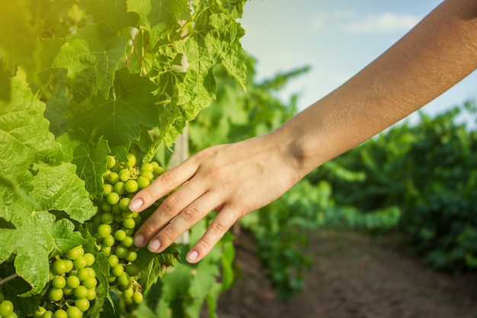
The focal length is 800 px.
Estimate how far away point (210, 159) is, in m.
0.84
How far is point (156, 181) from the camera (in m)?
0.81
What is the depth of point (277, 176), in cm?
86.3
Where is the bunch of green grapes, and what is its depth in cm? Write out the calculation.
Position in the image: (123, 222)
Edge pixels: (124, 298), (127, 155)
Size in the image = √((127 - 124)² + (298 - 155)²) = 143 px
Real size ≈ 14.6 cm
Distance = focal length × real size / size in the image = 800 × 14.6 / 143 = 81.7 cm
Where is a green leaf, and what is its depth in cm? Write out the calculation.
Position in the image: (120, 110)
Edge pixels: (75, 127), (155, 87)
Size in the image = √((155 - 75)² + (127 - 87)²) = 89 px
Real size ≈ 9.3 cm
Distance = focal length × real size / size in the image = 800 × 9.3 / 89 = 83.6 cm
